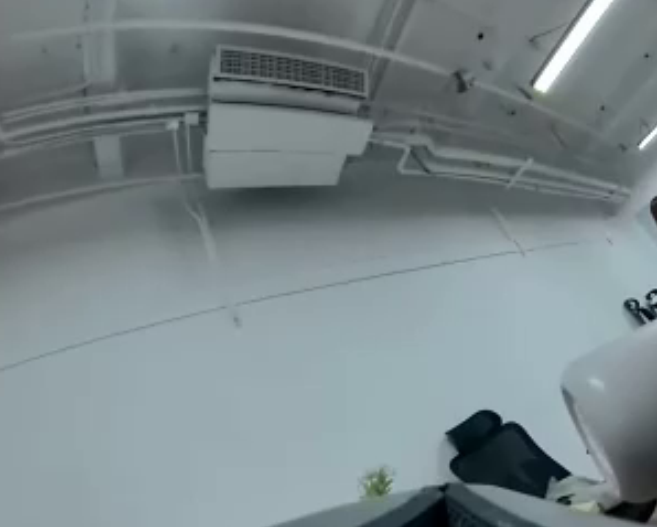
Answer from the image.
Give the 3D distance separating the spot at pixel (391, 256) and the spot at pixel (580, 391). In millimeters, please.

2270

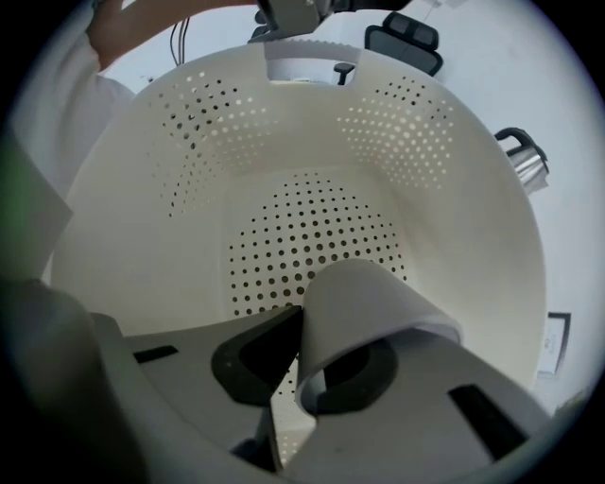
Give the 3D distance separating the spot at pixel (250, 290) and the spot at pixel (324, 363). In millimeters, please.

115

